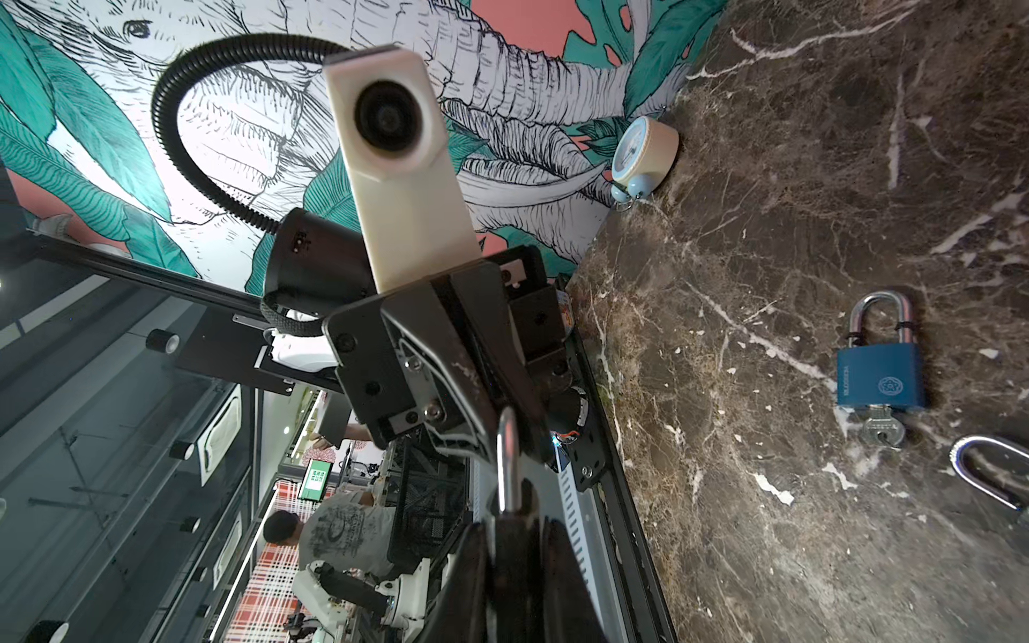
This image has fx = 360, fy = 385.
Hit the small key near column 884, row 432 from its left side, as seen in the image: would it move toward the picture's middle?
No.
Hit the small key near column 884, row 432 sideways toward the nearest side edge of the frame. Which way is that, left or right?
Right.
